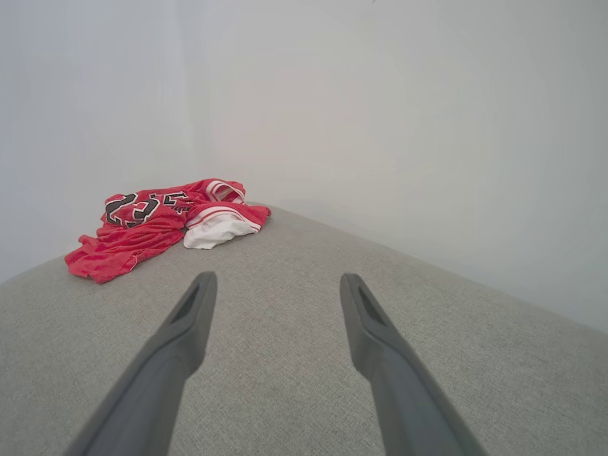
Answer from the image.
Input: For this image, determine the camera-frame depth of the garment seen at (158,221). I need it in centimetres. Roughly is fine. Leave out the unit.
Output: 44
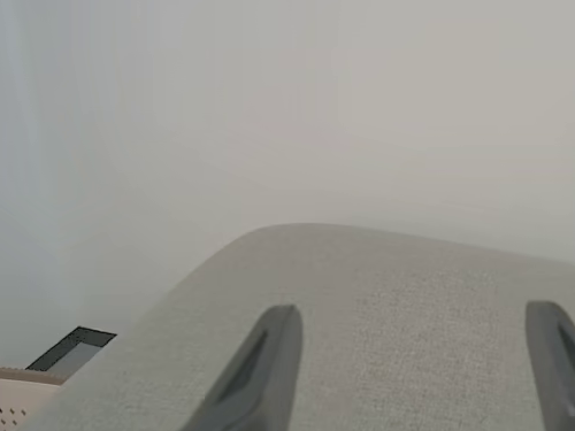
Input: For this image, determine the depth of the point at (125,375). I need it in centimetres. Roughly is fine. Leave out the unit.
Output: 38
